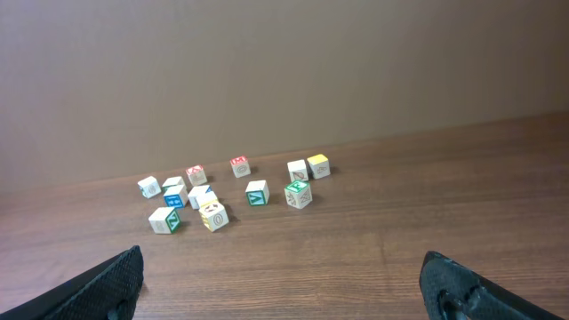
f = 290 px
<question>If someone behind the camera can't find the pale cube seen at (258,188), should I say check to the left or right of the green-faced cube seen at (164,220)?</question>
<answer>Right.</answer>
<question>As seen from the camera, a string stretched from the gripper to the football cube seen at (174,196) would run in which direction, left or right?</question>
<answer>Left.</answer>
<question>Picture this frame reflected across its horizontal center line. On which side of the pale cube seen at (258,188), right or left, does the green-faced cube seen at (164,220) land?</question>
<answer>Left.</answer>
<question>Which way should the football cube seen at (174,196) slide to get farther from the centre of the photo, right or left?</question>
<answer>Left.</answer>
